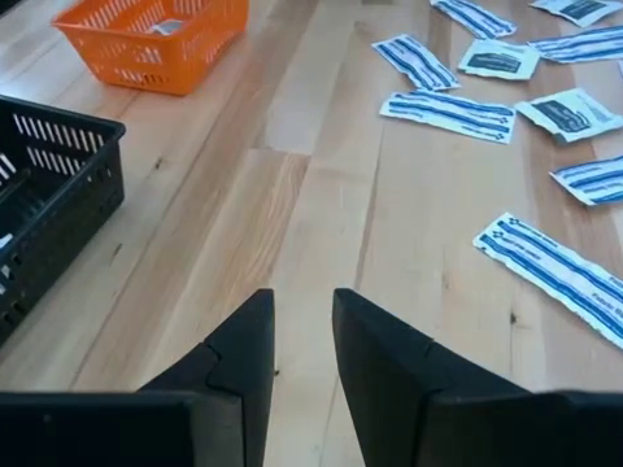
**Left or right: in which direction does the white packet near (496, 59) need to move to be horizontally centred, with the camera kept still?
(a) left
(b) right**
a

**Without touching the camera, which way should the narrow white-and-blue packet near (621, 313) be moved sideways so that it's centred horizontally in the frame?
(a) right
(b) left**
b

**To get the white packet near (496, 59) over to the narrow white-and-blue packet near (621, 313), would it have to move closer to the camera or farther from the camera?
(a) closer
(b) farther**
a

**The narrow white-and-blue packet near (621, 313) won't move. To reach it, does the white packet near (496, 59) go up or down in the image?
(a) up
(b) down**
b

